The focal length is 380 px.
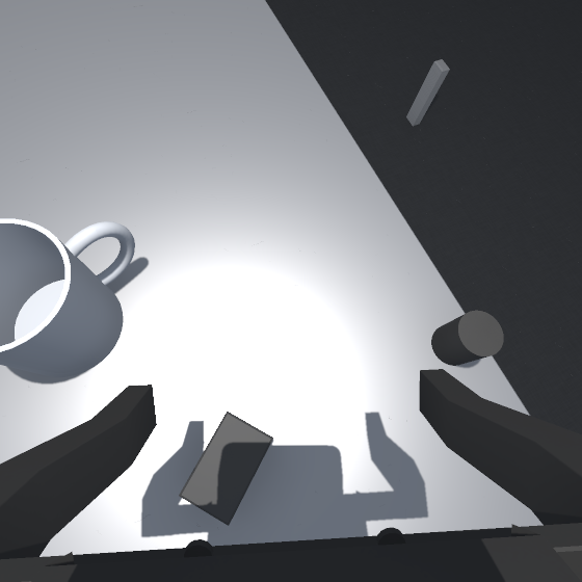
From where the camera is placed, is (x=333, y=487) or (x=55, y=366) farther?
(x=333, y=487)

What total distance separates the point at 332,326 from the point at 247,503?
142 millimetres

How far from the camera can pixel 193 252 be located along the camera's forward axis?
1.046 ft

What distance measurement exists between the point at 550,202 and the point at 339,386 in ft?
5.02

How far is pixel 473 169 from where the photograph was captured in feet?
4.74

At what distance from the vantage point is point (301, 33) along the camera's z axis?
5.236 feet

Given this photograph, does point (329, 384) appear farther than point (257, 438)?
Yes

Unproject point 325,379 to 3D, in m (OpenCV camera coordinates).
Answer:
(0.027, 0.069, 0.294)

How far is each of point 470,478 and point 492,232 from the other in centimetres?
127.6

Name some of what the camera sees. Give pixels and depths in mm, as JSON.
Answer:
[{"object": "block", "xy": [227, 468], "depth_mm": 240}, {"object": "mug", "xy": [38, 289], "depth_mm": 291}, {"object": "cylinder", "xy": [468, 338], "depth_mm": 271}]

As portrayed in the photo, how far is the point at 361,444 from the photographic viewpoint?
281 millimetres

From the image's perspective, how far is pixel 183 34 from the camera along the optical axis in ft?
1.31

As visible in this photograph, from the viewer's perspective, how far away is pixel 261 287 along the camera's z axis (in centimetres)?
31.4

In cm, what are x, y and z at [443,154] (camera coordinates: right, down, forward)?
(58.6, -52.6, 145.4)

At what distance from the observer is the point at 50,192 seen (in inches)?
12.75

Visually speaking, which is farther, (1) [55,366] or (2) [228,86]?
(2) [228,86]

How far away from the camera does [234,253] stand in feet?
1.06

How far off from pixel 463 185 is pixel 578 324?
61.8cm
